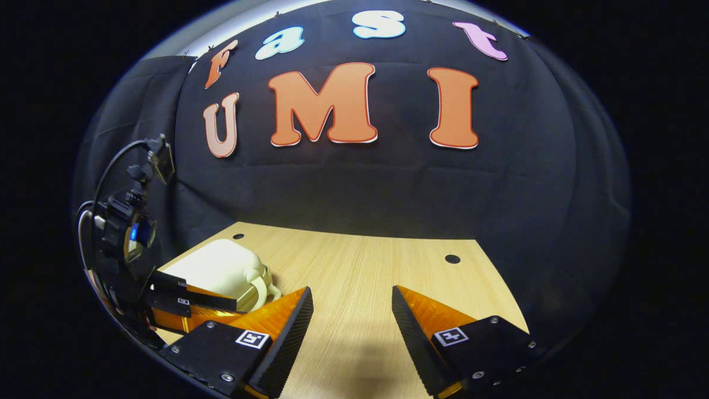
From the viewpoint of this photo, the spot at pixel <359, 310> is 14.1 inches away.
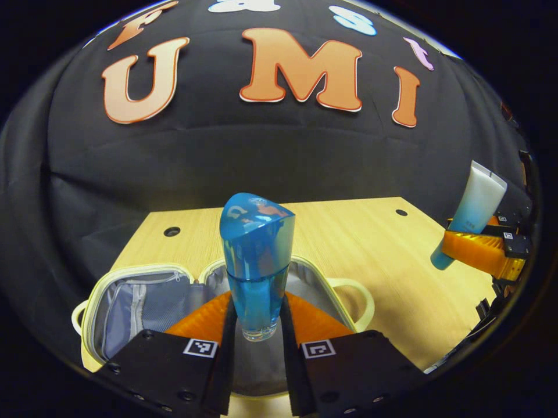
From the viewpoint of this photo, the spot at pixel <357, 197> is 30.0 inches away.
